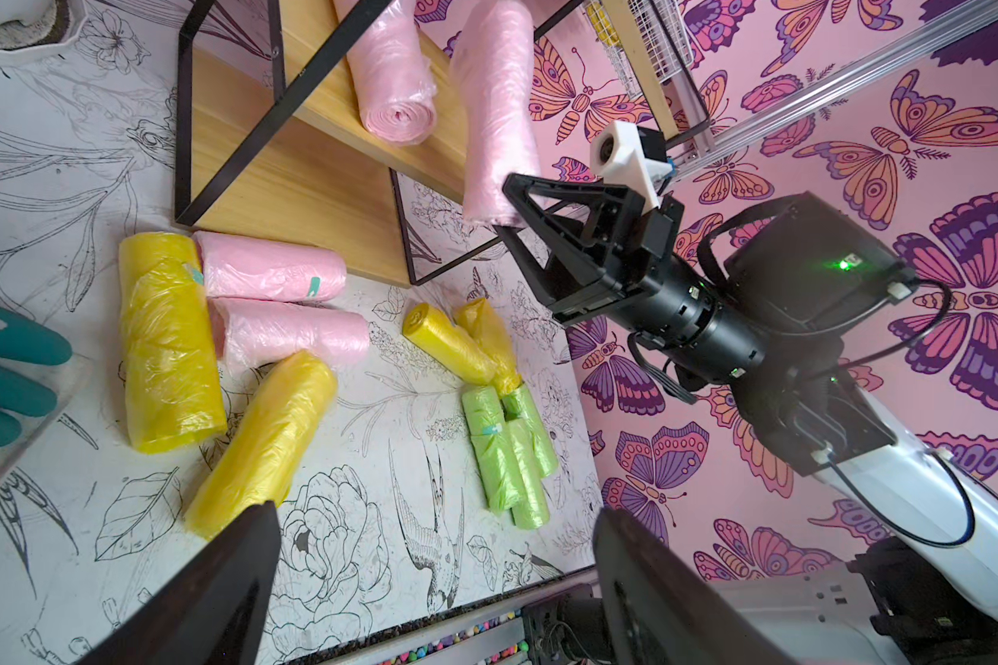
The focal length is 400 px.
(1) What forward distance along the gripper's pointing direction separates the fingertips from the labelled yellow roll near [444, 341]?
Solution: 371 mm from the fingertips.
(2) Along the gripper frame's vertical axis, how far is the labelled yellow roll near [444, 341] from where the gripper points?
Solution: It's 182 mm down.
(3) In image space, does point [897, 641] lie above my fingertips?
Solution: No.
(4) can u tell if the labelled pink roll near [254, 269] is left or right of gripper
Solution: Pretty sure it's left.
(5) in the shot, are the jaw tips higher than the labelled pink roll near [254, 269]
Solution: No.
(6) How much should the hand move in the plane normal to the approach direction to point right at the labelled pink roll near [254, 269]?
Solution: Go 155 mm left and 40 mm down.
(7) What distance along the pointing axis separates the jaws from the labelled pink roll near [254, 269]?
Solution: Approximately 249 mm.
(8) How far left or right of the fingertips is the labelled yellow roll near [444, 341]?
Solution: I'd say 6 mm right.
